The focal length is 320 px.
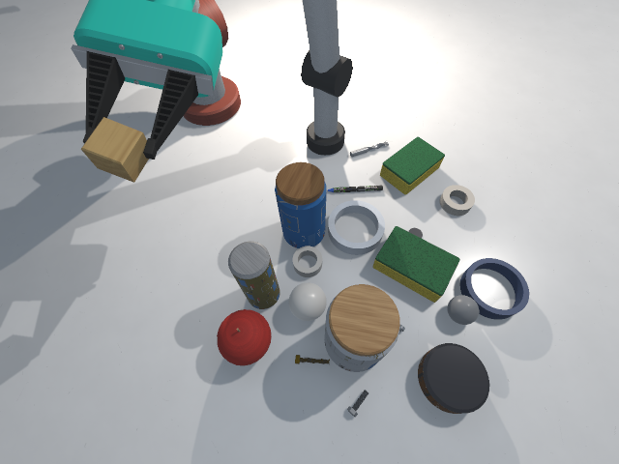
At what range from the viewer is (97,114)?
29.1 cm

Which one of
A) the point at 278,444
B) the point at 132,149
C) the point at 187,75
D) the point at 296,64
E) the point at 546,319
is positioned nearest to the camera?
the point at 132,149

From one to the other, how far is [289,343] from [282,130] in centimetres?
45.2

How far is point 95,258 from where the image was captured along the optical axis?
1.845 ft

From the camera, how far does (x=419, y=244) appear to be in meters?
0.518

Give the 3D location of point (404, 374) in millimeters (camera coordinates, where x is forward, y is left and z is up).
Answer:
(457, -135, -202)

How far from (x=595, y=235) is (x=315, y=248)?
1.597 feet

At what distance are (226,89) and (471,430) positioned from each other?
0.772m

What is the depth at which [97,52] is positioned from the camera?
305 millimetres

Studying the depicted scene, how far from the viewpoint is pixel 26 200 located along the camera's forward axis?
0.630 m

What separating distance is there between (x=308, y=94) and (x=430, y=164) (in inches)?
13.79

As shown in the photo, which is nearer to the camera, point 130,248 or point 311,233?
point 311,233

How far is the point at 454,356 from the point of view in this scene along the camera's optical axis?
43.5cm

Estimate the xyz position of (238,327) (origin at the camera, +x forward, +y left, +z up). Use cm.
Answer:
(42.7, 9.4, -12.6)

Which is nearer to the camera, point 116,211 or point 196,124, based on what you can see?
point 116,211

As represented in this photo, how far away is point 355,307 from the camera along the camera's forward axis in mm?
378

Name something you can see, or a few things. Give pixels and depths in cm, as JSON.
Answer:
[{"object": "can", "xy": [454, 379], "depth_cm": 42.0}, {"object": "jar", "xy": [361, 327], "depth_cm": 36.6}, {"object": "ball", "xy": [462, 309], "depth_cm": 46.1}]

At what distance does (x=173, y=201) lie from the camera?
2.035 ft
